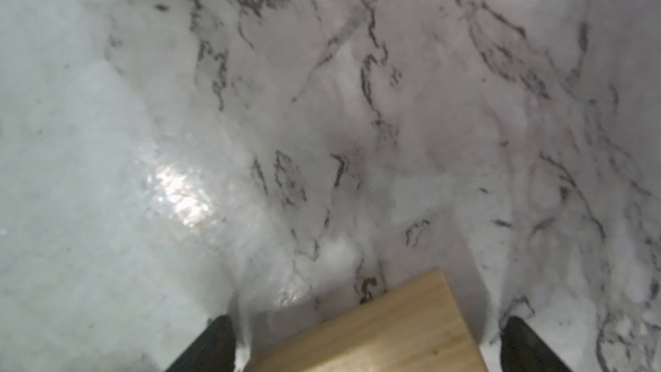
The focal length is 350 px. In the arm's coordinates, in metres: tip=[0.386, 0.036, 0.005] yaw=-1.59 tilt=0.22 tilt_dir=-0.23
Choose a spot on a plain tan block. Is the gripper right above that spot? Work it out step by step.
Plain tan block: pixel (388, 369)
Going straight down, the gripper lands at: (363, 340)
Error right in the image ≈ 0.006 m
Error up in the image ≈ 0.001 m
Image right, in the arm's axes = (cos(yaw), sin(yaw)) = (cos(-1.59), sin(-1.59)) = (-0.019, -1.000)
Image up, in the arm's axes = (-sin(yaw), cos(yaw)) = (1.000, -0.019)
Move = error right · image right + error up · image up = 0.006 · (-0.019, -1.000) + 0.001 · (1.000, -0.019) = (0.001, -0.006) m
Target = tip + move = (0.386, 0.036) + (0.001, -0.006) = (0.387, 0.030) m
Length of the move = √(0.001² + (-0.006)²) = 0.006 m
Lined up (within 0.02 m)? 0.006 < 0.02, so yes
